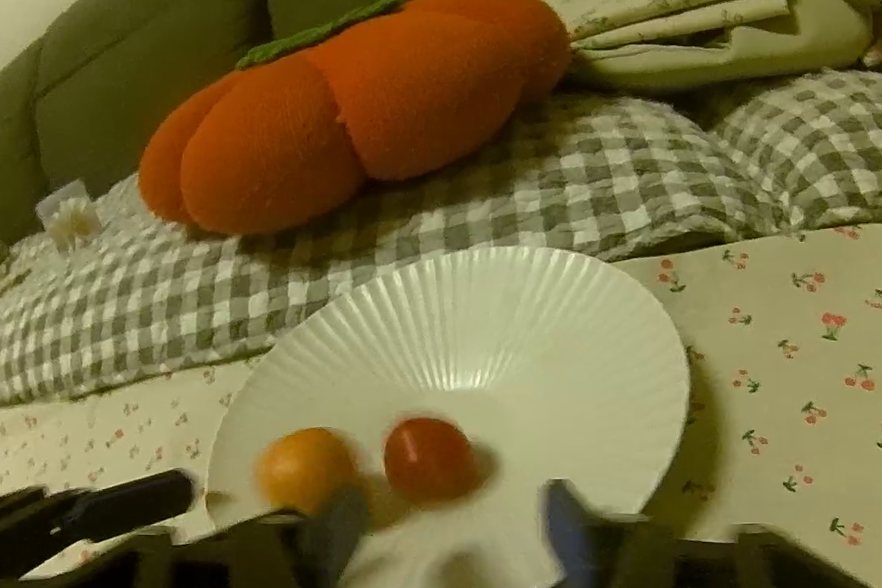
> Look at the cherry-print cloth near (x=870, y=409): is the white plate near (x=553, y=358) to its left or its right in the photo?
left
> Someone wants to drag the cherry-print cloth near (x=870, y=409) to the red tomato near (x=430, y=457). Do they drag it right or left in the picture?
left
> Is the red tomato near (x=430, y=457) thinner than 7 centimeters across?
yes
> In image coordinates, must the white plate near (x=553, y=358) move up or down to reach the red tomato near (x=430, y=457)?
down
